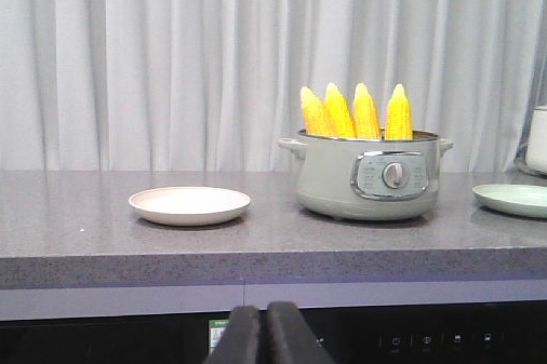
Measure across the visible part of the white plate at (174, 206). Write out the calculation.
Actual size ~ 17.8 cm
Endpoints: (132, 206), (247, 206)
Apparent size = 247 - 132 = 115 px
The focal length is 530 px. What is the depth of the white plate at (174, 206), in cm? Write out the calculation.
Distance = focal length * actual size / apparent size = 530 * 17.8 / 115 = 82.0 cm
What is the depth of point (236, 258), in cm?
69.8
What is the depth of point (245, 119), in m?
1.324
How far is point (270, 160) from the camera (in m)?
1.348
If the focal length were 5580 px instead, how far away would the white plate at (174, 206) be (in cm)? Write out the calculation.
Distance = focal length * actual size / apparent size = 5580 * 17.8 / 115 = 863.7 cm
